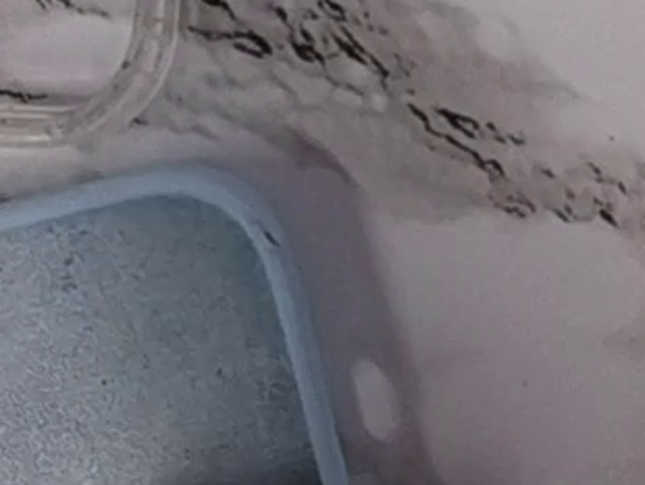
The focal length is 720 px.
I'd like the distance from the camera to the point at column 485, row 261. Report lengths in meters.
About 0.095 meters from the camera.

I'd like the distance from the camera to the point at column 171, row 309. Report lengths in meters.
About 0.095 meters from the camera.

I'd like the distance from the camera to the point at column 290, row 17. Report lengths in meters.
About 0.089 meters from the camera.

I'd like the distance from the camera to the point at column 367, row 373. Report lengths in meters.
About 0.097 meters from the camera.

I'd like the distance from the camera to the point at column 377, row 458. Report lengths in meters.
About 0.099 meters from the camera.

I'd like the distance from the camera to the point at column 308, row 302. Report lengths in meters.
About 0.095 meters from the camera.

